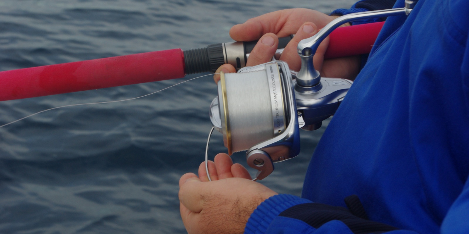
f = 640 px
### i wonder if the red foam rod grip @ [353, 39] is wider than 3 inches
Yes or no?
No

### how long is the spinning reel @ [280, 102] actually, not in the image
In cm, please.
Roughly 19.3 centimeters at its longest.

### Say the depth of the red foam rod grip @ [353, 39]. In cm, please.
The camera is 64.6 centimeters from the red foam rod grip @ [353, 39].

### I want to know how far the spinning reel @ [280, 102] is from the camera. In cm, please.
Around 51.9 centimeters.

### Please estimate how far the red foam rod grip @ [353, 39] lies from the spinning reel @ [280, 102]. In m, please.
Looks like 0.165 meters.

